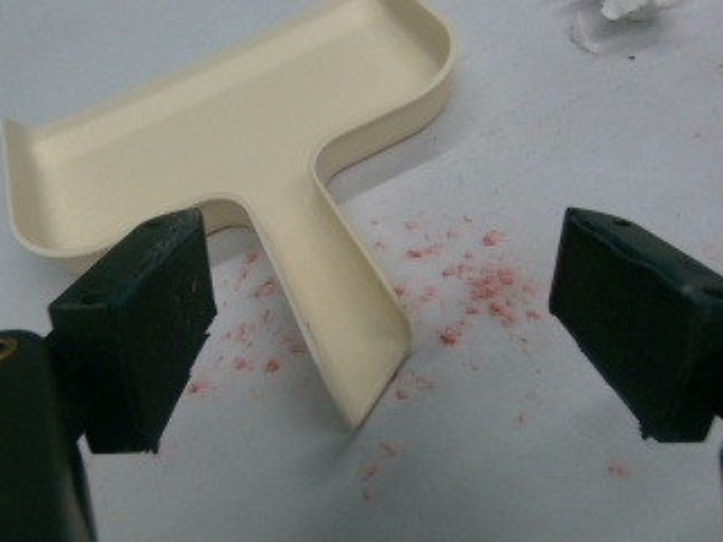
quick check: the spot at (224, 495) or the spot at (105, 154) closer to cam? spot at (224, 495)
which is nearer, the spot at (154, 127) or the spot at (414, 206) spot at (414, 206)
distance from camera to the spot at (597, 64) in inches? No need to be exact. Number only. 8
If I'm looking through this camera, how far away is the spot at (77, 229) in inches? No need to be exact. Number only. 7
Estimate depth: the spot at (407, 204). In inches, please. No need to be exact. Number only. 7
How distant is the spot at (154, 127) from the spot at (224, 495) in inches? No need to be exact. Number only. 6
